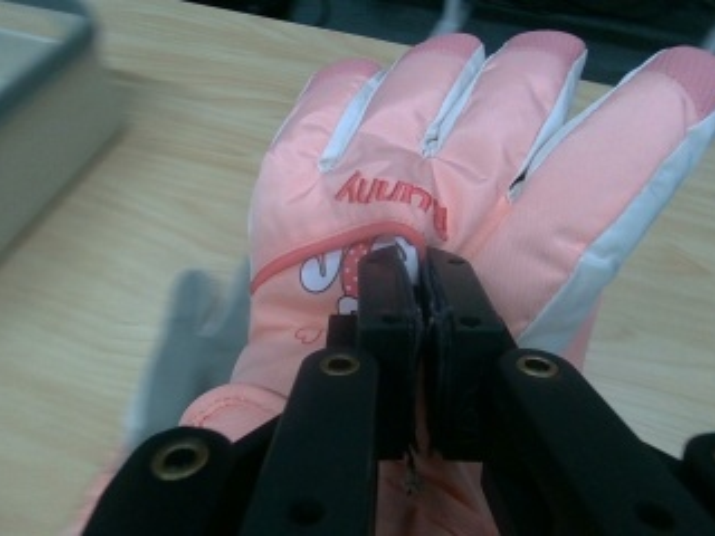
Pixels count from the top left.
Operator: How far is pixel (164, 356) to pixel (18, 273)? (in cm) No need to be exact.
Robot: 12 cm.
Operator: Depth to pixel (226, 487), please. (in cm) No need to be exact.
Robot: 5 cm.
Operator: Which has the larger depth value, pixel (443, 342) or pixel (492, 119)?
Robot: Pixel (492, 119).
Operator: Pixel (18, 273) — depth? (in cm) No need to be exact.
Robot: 31 cm.
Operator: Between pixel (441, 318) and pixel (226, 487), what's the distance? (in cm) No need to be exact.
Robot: 4 cm.
